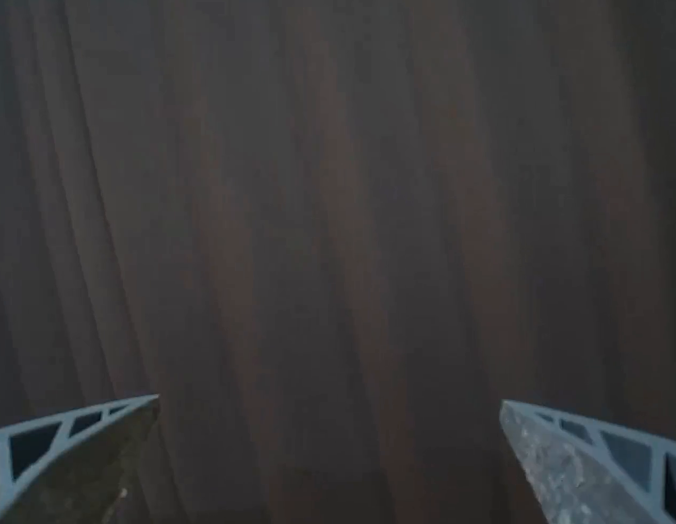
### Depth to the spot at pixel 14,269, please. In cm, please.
113.1 cm

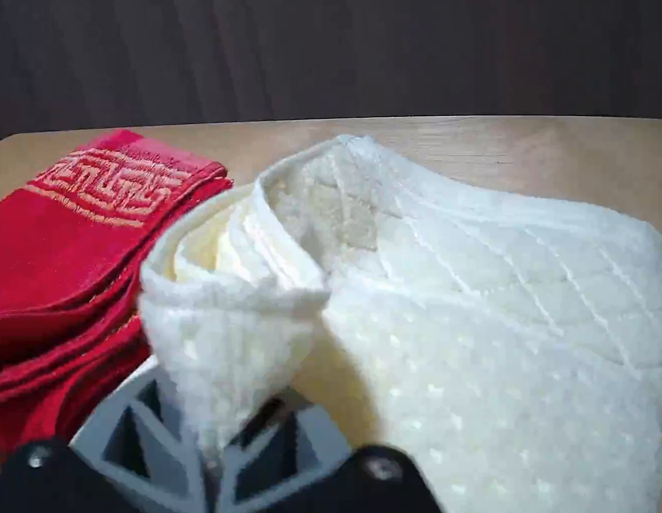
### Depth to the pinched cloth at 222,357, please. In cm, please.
9.2 cm

